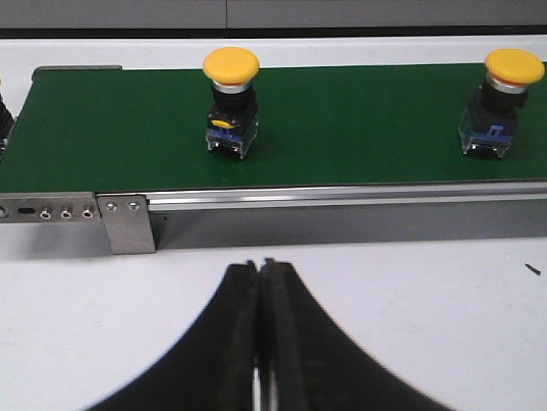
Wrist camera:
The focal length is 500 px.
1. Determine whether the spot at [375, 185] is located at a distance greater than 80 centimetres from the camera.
No
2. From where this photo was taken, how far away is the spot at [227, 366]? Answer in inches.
About 2.9 inches
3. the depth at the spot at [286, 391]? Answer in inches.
About 2.8 inches
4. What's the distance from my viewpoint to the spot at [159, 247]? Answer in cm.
About 40.2 centimetres
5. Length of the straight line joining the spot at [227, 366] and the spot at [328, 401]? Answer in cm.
About 1.7 centimetres
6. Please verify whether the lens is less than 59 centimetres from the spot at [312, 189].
Yes
